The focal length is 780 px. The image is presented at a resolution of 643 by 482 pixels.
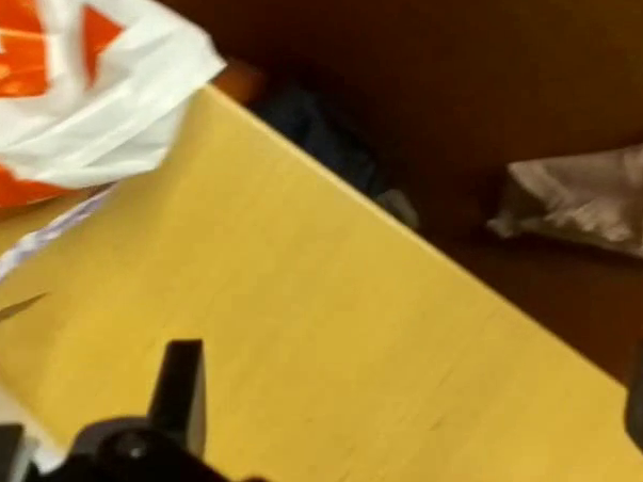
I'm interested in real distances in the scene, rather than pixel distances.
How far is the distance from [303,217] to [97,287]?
0.12 m

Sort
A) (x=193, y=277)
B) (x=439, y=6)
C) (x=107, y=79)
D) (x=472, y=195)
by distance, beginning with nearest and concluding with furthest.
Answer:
(x=107, y=79) < (x=193, y=277) < (x=439, y=6) < (x=472, y=195)

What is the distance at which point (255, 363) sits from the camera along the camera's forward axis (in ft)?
1.53

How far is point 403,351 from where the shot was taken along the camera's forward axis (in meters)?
0.49

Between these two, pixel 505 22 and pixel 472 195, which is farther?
pixel 472 195

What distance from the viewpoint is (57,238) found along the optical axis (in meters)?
0.42

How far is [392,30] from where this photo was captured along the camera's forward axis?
0.59 meters

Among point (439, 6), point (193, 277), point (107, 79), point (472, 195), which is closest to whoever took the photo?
point (107, 79)

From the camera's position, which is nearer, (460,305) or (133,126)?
(133,126)

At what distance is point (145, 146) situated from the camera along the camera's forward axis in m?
0.38

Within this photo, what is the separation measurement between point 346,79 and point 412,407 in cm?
30.4

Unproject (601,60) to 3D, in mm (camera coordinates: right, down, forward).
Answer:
(182, -117, 528)

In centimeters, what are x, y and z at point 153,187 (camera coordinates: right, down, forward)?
(-9.4, -3.0, 43.2)

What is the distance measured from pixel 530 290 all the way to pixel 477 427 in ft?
0.66

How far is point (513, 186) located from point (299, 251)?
24.6cm

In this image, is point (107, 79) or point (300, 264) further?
point (300, 264)

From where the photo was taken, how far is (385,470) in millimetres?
502

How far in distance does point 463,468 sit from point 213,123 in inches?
10.95

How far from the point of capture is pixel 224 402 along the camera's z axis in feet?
1.52

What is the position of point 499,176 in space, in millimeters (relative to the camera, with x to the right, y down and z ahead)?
(145, -52, 653)

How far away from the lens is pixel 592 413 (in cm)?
53.4

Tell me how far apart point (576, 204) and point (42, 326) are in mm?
393

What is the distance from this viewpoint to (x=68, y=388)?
17.26 inches
